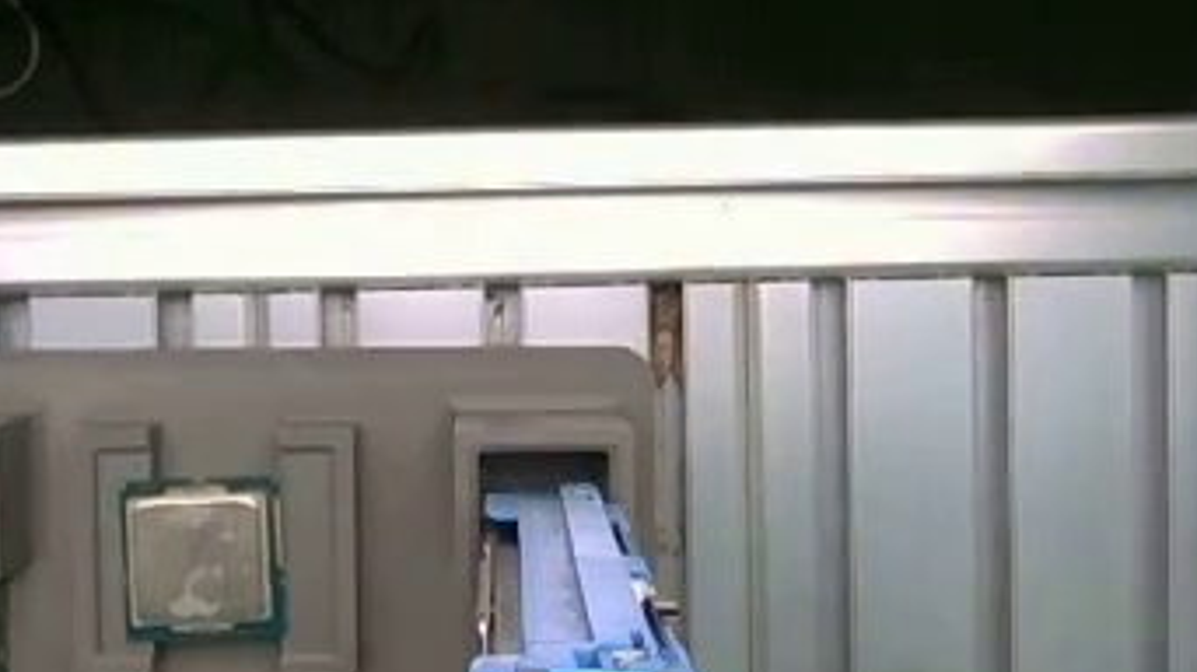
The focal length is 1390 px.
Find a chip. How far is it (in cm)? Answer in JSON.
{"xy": [197, 558], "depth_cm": 31.8}
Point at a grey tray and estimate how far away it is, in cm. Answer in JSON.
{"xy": [383, 407], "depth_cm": 33.0}
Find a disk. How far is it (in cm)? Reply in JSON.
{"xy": [579, 568], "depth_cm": 19.3}
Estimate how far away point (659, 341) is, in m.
0.343
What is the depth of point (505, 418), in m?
0.316
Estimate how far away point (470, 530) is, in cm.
30.3
